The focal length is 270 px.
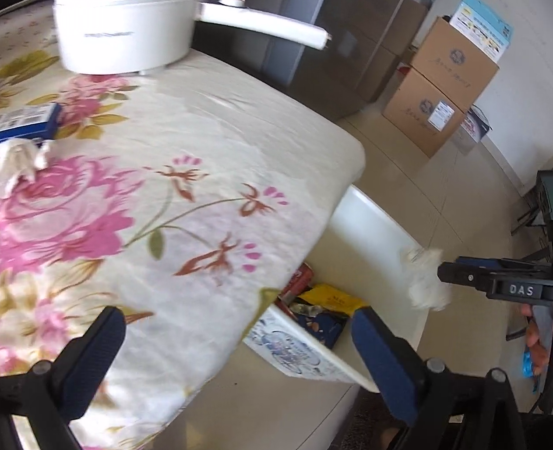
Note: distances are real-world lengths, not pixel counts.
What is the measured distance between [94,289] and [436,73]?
4.307 feet

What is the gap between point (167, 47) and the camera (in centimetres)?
29.0

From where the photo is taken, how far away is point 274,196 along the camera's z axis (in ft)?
0.82

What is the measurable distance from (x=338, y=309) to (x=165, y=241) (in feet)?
1.18

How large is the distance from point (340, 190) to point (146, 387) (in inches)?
10.18

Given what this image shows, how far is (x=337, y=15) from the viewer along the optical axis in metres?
0.38

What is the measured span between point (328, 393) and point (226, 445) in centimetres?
22.5

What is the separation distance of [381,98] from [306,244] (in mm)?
1324

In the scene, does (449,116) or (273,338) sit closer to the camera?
(273,338)

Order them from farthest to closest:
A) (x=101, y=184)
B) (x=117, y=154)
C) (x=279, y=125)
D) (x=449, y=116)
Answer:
(x=449, y=116)
(x=279, y=125)
(x=117, y=154)
(x=101, y=184)

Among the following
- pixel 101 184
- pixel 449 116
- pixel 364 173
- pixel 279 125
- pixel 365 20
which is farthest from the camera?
pixel 449 116

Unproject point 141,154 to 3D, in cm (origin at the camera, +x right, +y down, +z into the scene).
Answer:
(-12.7, -6.9, 22.8)

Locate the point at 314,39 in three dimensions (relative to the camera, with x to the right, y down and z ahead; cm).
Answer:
(7.1, -28.9, 34.8)

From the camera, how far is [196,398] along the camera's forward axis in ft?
1.25

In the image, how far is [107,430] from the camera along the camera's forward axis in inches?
4.41

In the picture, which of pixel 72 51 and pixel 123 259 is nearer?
pixel 123 259

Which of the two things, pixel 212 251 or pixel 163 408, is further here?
pixel 212 251

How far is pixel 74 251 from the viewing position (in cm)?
16.0

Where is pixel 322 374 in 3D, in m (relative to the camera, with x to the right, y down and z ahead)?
(0.067, 0.195, 0.314)

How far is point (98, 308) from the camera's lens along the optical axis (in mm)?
147

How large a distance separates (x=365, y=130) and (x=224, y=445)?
3.625 feet

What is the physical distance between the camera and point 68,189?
0.18 m

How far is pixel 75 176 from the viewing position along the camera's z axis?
192 millimetres
